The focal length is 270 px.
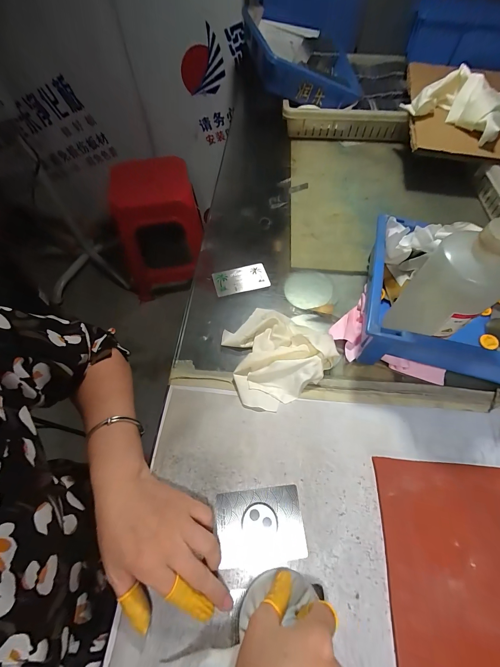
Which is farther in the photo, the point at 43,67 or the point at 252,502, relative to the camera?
the point at 43,67

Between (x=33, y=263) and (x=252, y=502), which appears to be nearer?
(x=252, y=502)

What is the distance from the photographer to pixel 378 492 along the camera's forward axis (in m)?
0.292

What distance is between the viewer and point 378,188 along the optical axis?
0.590 m

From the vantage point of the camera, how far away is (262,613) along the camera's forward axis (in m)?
0.210

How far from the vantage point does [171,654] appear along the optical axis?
0.232 meters

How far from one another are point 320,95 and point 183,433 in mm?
815

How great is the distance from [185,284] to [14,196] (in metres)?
1.039

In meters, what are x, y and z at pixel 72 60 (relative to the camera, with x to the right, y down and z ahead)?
(-0.689, -1.059, 1.048)

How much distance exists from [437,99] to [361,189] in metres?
0.217

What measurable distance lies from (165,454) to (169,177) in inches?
52.71

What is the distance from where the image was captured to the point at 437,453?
315mm

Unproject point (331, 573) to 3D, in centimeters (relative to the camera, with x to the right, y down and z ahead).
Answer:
(7.9, 23.1, 26.1)

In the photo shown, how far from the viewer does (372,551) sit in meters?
0.270

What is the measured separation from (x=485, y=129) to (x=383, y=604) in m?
0.752

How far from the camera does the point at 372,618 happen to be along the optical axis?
0.245m

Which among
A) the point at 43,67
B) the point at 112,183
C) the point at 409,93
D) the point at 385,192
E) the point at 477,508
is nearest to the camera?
the point at 477,508

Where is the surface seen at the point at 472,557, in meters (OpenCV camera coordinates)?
(0.216, 0.218, 0.262)

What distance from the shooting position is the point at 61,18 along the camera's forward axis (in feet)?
3.122

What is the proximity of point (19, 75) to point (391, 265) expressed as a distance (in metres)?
1.705

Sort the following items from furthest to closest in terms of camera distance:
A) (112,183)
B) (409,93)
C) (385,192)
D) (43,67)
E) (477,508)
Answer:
(112,183) > (43,67) > (409,93) > (385,192) > (477,508)

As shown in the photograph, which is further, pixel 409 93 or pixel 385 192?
pixel 409 93

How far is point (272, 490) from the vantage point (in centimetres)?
29.4
